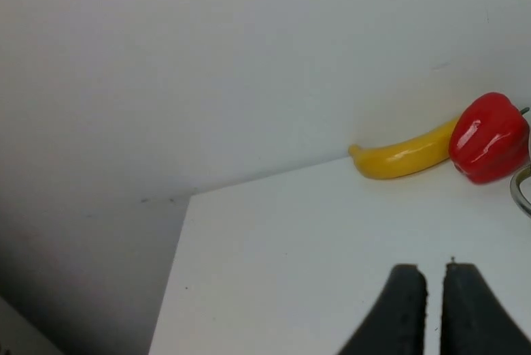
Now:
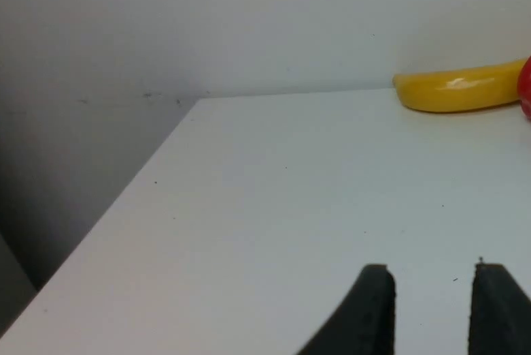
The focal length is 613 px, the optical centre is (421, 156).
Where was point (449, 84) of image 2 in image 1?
[398, 156]
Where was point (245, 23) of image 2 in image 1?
[218, 133]
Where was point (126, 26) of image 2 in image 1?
[117, 155]
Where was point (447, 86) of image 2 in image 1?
[396, 158]
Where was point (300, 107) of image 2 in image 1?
[279, 191]
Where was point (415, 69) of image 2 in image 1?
[364, 139]
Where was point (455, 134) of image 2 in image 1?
[408, 197]
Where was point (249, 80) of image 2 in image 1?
[230, 173]
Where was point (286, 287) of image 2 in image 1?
out of view
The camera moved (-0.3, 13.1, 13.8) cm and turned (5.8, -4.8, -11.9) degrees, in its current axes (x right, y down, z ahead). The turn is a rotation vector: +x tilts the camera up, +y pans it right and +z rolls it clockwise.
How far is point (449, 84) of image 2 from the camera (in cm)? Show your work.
In image 1: (398, 156)
Lens distortion: small
Without the rotation = (398, 156) rotated by (-5.8, 4.8, 11.9) degrees = (443, 218)
Parallax in y = 218 − 84 = 134 px
Pixels from centre = 218 − 156 = 62 px
Depth = (focal length × move down − pixels from centre × move ahead) / parallax = (613 × 13.1 − 62 × 13.8) / 134 = (8030.3 − 855.6) / 134 = 7174.7 / 134 = 53.5 cm
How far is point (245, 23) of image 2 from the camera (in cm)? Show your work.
In image 1: (218, 133)
Lens distortion: small
Without the rotation = (218, 133) rotated by (-5.8, 4.8, 11.9) degrees = (276, 159)
Parallax in y = 159 − 23 = 136 px
Pixels from centre = 159 − 156 = 3 px
Depth = (focal length × move down − pixels from centre × move ahead) / parallax = (613 × 13.1 − 3 × 13.8) / 136 = (8030.3 − 41.4) / 136 = 7988.9 / 136 = 58.7 cm
